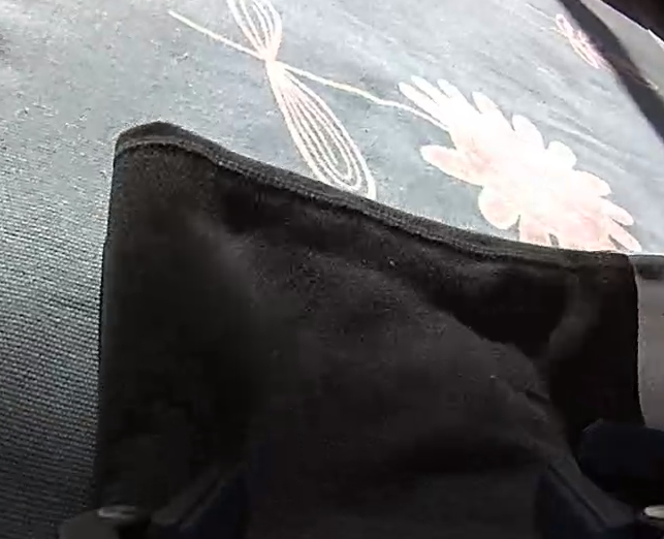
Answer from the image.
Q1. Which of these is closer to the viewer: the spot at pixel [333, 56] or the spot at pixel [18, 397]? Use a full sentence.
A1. From the camera's viewpoint, the closer of the spot at pixel [333, 56] and the spot at pixel [18, 397] is the spot at pixel [18, 397].

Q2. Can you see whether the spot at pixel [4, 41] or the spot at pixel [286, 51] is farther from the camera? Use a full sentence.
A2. Of the spot at pixel [4, 41] and the spot at pixel [286, 51], the one with the larger depth is the spot at pixel [286, 51].

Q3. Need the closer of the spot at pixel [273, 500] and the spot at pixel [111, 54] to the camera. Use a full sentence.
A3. Between the spot at pixel [273, 500] and the spot at pixel [111, 54], the lens is nearest to the spot at pixel [273, 500].

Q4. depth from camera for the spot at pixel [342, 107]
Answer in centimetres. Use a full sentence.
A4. The depth of the spot at pixel [342, 107] is 32.2 cm.

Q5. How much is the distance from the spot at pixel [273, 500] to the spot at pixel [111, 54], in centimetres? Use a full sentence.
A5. A string stretched from the spot at pixel [273, 500] to the spot at pixel [111, 54] would measure 17.5 cm.

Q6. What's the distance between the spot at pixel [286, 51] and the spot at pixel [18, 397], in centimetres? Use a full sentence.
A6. The segment joining the spot at pixel [286, 51] and the spot at pixel [18, 397] has a length of 21.2 cm.

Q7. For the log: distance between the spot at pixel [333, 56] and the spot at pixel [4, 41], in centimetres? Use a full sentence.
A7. A straight line from the spot at pixel [333, 56] to the spot at pixel [4, 41] would be 15.9 cm long.

